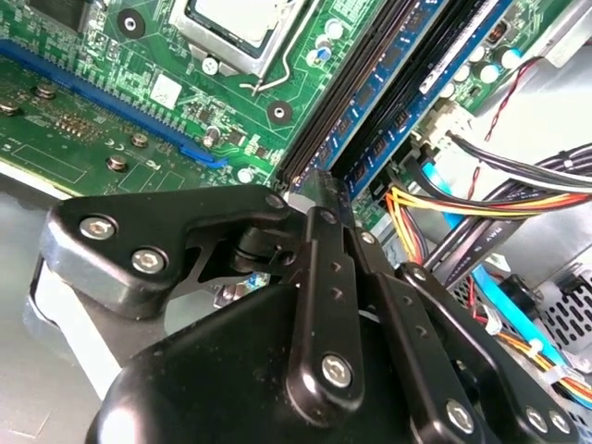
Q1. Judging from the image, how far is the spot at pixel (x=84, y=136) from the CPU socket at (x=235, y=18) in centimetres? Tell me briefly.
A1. Just about 7.8 cm.

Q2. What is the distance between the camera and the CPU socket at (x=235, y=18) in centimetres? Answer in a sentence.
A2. The depth is 15.2 cm.

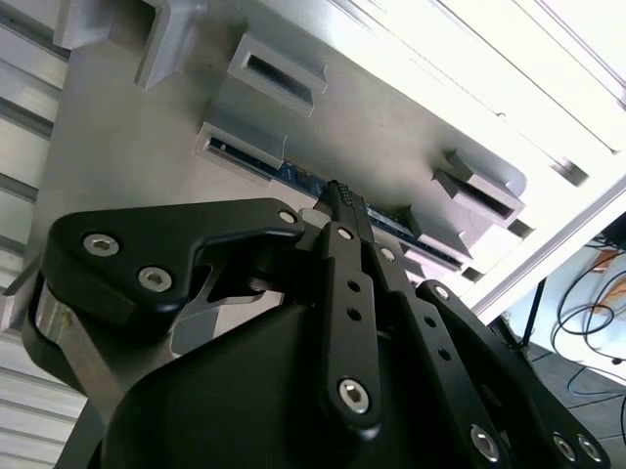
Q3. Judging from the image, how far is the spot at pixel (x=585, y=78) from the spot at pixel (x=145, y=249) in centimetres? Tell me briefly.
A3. Just about 20.2 cm.

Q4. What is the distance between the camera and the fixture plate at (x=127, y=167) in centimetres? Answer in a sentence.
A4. The depth is 18.5 cm.

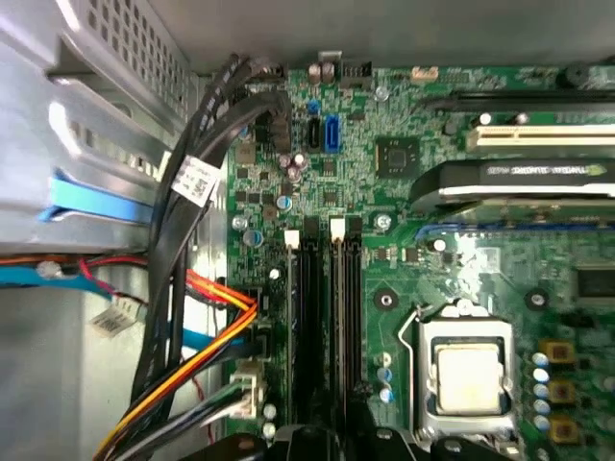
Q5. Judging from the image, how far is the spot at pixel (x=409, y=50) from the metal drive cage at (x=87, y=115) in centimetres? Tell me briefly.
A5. Just about 14.8 cm.

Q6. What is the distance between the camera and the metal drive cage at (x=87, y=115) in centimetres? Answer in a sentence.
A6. The depth is 10.7 cm.

